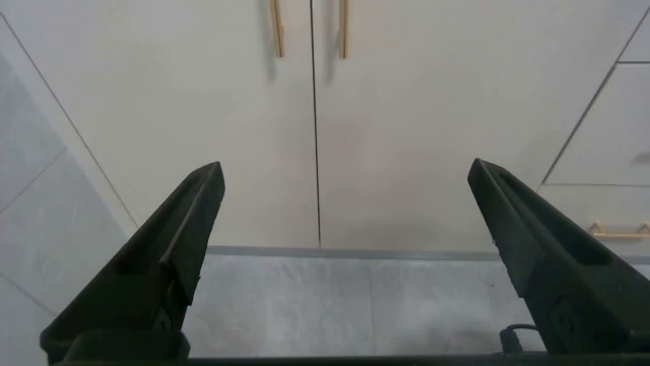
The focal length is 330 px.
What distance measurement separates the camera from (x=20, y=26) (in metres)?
0.433

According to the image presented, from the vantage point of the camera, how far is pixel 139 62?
1.496ft

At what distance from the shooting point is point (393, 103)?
475 mm

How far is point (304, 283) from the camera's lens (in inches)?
31.01

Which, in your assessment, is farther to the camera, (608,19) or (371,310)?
(371,310)

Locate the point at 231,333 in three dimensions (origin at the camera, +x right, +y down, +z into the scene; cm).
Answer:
(-19.8, 32.0, 71.6)

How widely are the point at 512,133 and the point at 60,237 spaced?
2.463ft

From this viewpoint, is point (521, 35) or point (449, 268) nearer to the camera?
point (521, 35)

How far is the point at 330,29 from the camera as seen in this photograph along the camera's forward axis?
1.345 ft

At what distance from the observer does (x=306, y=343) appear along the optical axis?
2.304ft

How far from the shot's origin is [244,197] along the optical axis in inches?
24.73

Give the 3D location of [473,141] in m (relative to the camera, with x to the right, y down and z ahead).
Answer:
(0.233, -0.067, 0.514)

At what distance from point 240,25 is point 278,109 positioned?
12.2 centimetres

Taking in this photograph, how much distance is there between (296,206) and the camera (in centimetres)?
63.7

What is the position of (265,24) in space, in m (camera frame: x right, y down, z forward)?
(-0.071, -0.198, 0.412)

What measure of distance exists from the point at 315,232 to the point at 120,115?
39.9 cm

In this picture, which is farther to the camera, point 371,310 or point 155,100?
point 371,310

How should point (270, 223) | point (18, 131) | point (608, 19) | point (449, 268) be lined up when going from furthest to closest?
point (449, 268), point (270, 223), point (18, 131), point (608, 19)

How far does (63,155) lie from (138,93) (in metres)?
0.203

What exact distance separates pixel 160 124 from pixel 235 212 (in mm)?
218

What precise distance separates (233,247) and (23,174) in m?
0.429

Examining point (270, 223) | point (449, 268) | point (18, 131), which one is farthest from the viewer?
point (449, 268)

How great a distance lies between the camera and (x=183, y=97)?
489mm
